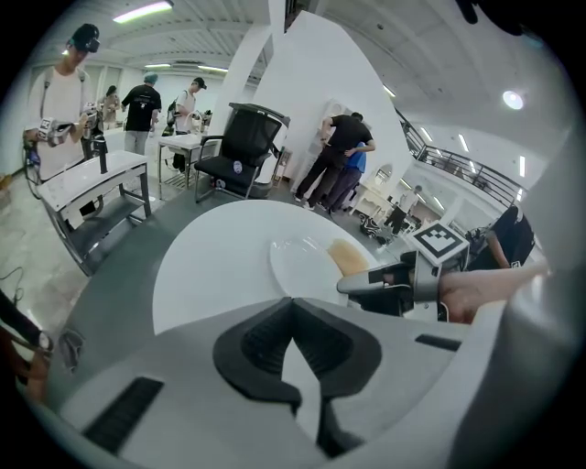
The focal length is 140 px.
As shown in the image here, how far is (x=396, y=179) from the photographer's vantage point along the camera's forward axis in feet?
9.694

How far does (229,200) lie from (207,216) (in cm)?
142.3

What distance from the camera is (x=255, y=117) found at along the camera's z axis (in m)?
1.123

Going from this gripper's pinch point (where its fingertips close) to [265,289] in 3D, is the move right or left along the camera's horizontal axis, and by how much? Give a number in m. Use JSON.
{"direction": "left", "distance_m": 0.046}

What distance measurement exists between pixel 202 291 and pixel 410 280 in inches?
10.26

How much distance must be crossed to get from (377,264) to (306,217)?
26.4cm

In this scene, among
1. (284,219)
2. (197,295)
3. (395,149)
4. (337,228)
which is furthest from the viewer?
(395,149)

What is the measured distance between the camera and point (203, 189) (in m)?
1.430

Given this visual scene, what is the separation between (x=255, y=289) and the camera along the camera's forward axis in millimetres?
189

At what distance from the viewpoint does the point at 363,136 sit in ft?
4.849

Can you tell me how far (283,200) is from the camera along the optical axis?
2.105 meters

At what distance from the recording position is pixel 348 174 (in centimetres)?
205.5

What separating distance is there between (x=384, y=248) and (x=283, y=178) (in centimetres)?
255.0

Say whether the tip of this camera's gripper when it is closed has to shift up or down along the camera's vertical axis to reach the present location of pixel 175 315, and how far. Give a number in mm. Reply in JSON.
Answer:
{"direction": "down", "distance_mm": 41}

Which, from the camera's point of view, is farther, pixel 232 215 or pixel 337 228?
pixel 337 228

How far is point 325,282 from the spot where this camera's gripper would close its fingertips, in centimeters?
13.9

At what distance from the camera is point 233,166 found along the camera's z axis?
3.528ft

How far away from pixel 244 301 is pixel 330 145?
2.097 meters

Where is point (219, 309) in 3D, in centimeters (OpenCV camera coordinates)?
(-8.8, 9.6, 14.5)

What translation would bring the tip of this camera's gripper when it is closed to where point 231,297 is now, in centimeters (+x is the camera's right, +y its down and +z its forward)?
(-8.7, 3.4, 5.4)

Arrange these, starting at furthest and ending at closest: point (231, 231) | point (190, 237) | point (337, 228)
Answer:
point (337, 228), point (231, 231), point (190, 237)

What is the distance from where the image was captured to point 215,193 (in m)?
1.477

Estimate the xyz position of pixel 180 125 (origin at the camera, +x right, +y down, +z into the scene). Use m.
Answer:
(-1.696, -1.627, 1.462)

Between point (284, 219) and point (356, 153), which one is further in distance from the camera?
point (356, 153)

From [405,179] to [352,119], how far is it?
175.45 inches

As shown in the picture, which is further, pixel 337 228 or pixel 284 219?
pixel 337 228

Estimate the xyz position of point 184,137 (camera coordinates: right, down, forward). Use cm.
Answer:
(-129.8, -114.2, 123.5)
